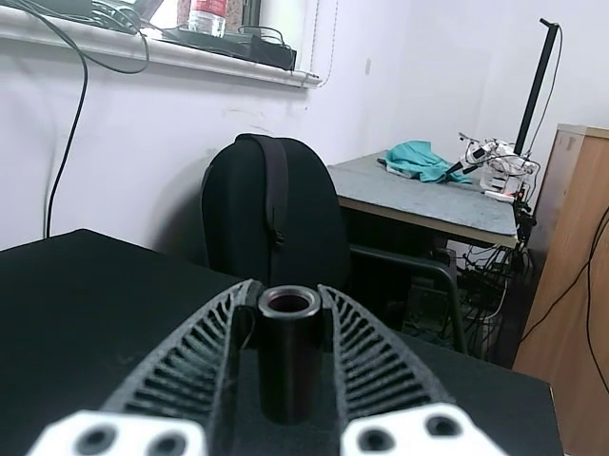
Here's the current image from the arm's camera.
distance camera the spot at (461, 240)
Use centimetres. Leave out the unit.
106.2

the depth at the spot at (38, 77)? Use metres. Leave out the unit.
0.512

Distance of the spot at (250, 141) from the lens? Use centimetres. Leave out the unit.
81.5

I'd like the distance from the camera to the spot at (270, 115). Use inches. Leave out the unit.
41.3

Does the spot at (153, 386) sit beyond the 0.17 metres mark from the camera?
no

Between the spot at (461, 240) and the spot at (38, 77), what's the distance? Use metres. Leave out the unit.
0.910

